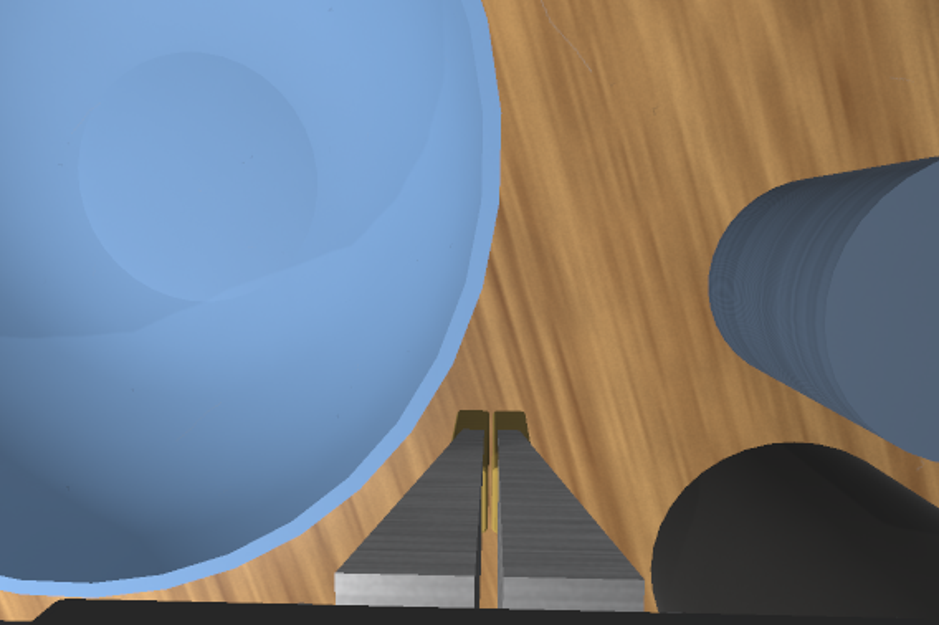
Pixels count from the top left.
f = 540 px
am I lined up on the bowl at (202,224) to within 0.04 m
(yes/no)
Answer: No
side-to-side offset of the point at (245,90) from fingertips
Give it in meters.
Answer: Left by 0.065 m
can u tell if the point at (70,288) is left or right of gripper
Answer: Left
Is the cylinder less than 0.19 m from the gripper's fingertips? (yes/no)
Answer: Yes
